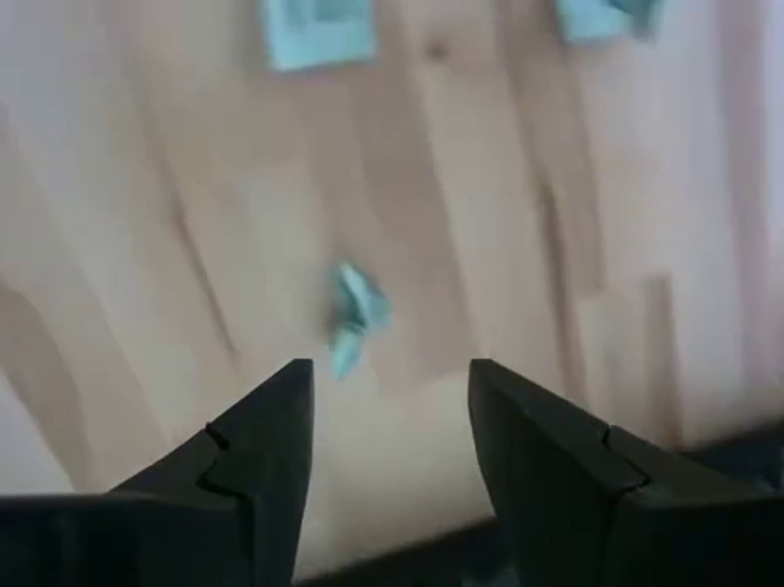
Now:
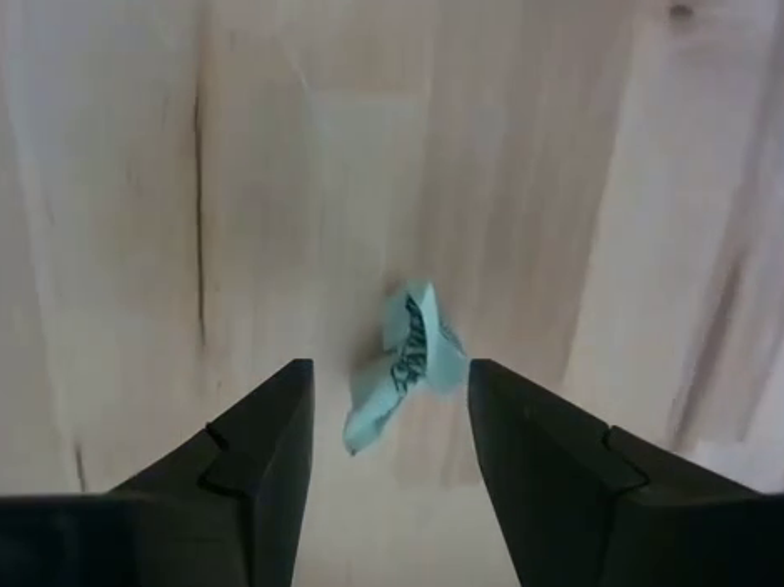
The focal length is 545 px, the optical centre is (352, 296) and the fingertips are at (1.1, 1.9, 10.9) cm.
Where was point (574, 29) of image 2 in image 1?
[378, 89]
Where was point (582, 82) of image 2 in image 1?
[396, 116]
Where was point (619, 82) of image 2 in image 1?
[418, 107]
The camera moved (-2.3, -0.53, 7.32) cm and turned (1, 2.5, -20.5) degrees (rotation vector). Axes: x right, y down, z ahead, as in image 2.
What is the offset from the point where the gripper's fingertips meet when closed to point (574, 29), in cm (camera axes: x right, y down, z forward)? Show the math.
In image 1: (378, 89)
Lens distortion: small
Without the rotation = (378, 89) rotated by (-1, -2.5, 20.5) degrees = (423, 118)
Parallax in x = 423 - 574 = -151 px
Pixels from centre = 423 - 352 = 71 px
Depth = (focal length × move right - pixels from centre × move ahead) / parallax = (545 × (-2.3) - 71 × 7.32) / (-151) = (-1253.5 - 519.72) / (-151) = -1773.22 / (-151) = 11.7 cm
Right of the camera = (x - centre x) × depth / focal length = (574 - 352) × 11.7 / 545 = 4.8 cm
Down from the camera = (y - centre y) × depth / focal length = (29 - 296) × 11.7 / 545 = -5.7 cm
Offset = (right, down, depth) - fingertips = (4.8, -5.7, 11.7) - (1.1, 1.9, 10.9) = (3.7, -7.6, 0.8) cm
Is that point where the fingertips would close? no
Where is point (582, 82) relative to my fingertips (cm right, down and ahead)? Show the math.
In image 1: (396, 116)
Lens distortion: small
Without the rotation = (396, 116) rotated by (-1, -2.5, 20.5) degrees = (430, 149)
Parallax in x = 430 - 582 = -152 px
Pixels from centre = 430 - 352 = 78 px
Depth = (focal length × move right - pixels from centre × move ahead) / parallax = (545 × (-2.3) - 78 × 7.32) / (-152) = (-1253.5 - 570.96) / (-152) = -1824.46 / (-152) = 12.0 cm
Right of the camera = (x - centre x) × depth / focal length = (582 - 352) × 12.0 / 545 = 5.1 cm
Down from the camera = (y - centre y) × depth / focal length = (82 - 296) × 12.0 / 545 = -4.7 cm
Offset = (right, down, depth) - fingertips = (5.1, -4.7, 12.0) - (1.1, 1.9, 10.9) = (4.0, -6.6, 1.1) cm
Is that point where the fingertips would close? no
